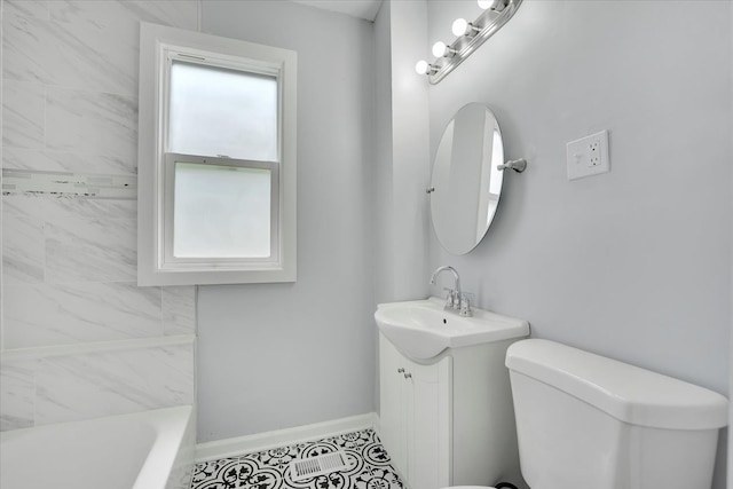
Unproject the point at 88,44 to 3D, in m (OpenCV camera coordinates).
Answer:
(-1.37, -0.99, 1.54)

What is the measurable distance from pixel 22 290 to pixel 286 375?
1314mm

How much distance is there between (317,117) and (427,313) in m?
1.32

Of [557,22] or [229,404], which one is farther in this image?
[229,404]

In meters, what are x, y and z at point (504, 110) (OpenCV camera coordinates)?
(0.57, -0.56, 1.30)

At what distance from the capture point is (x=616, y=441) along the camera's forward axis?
26.0 inches

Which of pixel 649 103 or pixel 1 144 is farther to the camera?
pixel 1 144

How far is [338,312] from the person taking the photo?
76.6 inches

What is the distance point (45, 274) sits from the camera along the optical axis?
58.1 inches

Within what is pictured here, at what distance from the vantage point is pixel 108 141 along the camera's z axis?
1.56 metres

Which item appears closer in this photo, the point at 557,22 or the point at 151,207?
the point at 557,22

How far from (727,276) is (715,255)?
48 mm

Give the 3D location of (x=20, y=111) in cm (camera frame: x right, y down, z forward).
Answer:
(-161, -62, 145)

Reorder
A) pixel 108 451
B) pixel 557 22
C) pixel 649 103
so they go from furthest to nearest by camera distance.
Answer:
pixel 108 451, pixel 557 22, pixel 649 103

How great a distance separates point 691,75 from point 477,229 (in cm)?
78

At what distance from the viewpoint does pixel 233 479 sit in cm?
153

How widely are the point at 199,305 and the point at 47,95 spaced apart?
4.00ft

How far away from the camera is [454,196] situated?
1.55 metres

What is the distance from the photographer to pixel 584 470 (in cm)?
73

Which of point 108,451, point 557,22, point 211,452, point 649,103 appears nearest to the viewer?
point 649,103

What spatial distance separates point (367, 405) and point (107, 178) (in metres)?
1.92

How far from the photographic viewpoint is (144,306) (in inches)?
63.0

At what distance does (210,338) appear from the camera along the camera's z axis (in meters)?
1.70
